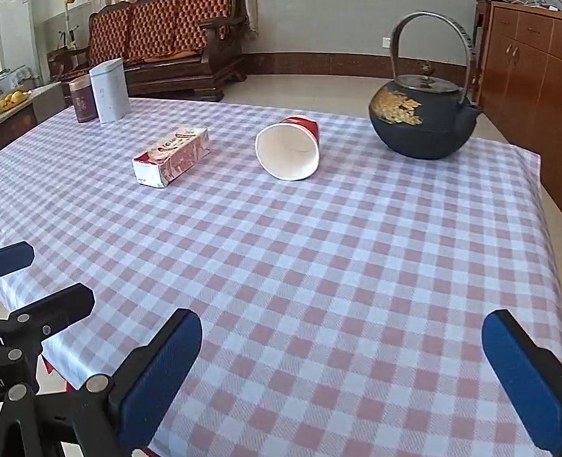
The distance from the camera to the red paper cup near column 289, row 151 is 37.7 centimeters.
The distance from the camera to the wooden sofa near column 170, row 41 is 231.2 centimeters.
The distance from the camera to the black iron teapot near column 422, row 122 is 35.2 centimeters.
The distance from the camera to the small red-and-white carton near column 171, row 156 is 40.0 centimeters.
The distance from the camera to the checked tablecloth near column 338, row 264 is 27.5 centimeters.
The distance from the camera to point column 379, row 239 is 29.4 centimeters.
